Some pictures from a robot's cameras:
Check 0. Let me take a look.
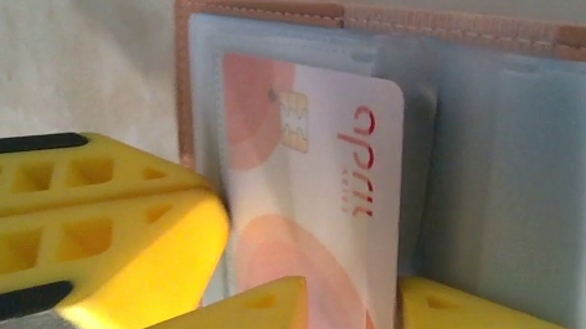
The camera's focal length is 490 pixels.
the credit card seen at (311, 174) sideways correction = Left: 0.8 cm.
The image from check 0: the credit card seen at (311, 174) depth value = 10.3 cm.
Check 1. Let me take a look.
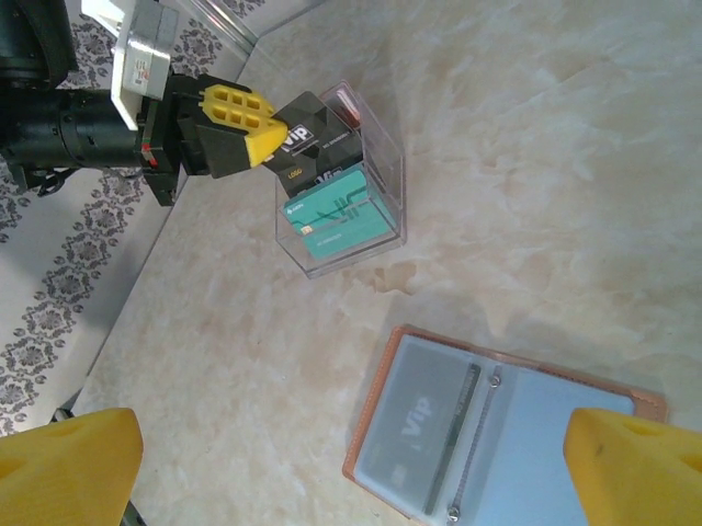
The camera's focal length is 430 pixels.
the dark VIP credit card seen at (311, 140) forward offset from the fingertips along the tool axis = 28.8 cm.
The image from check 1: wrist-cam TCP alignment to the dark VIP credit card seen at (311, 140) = Left: 3.2 cm, up: 1.3 cm.
